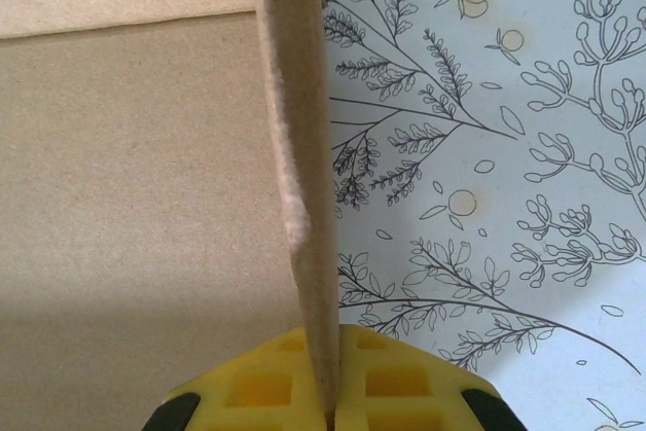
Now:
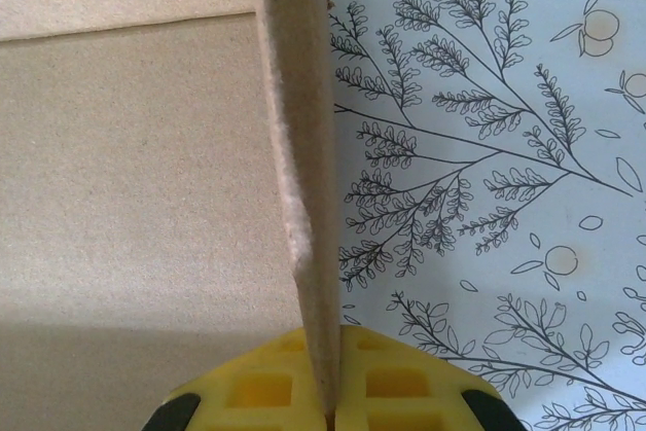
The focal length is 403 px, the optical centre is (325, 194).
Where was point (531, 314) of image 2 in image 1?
[441, 254]
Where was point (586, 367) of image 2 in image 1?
[492, 295]
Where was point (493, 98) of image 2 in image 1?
[389, 62]
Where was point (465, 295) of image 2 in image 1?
[382, 243]
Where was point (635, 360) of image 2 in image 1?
[532, 284]
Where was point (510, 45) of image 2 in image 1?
[400, 14]
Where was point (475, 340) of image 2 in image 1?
[394, 283]
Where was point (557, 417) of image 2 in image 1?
[471, 342]
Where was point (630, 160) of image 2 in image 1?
[512, 108]
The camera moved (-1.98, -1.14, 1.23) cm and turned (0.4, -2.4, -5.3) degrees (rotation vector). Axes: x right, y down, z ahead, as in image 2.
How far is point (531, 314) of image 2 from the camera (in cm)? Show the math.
Same point in image 1: (441, 254)
Lens distortion: small
Corrected for the turn = (441, 254) rotated by (-0.4, 2.4, 5.3) degrees = (453, 269)
Parallax in x = 453 − 531 = -78 px
Pixels from centre = 453 − 325 = 128 px
Depth = (focal length × move right − pixels from centre × move ahead) ÷ parallax = (403 × (-1.98) − 128 × 1.23) ÷ (-78) = (-797.94 − 157.44) ÷ (-78) = -955.38 ÷ (-78) = 12.2 cm
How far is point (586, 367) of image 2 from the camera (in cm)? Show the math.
Same point in image 1: (492, 295)
Lens distortion: small
Corrected for the turn = (492, 295) rotated by (-0.4, 2.4, 5.3) degrees = (502, 316)
Parallax in x = 502 − 586 = -84 px
Pixels from centre = 502 − 325 = 177 px
Depth = (focal length × move right − pixels from centre × move ahead) ÷ parallax = (403 × (-1.98) − 177 × 1.23) ÷ (-84) = (-797.94 − 217.71) ÷ (-84) = -1015.65 ÷ (-84) = 12.1 cm
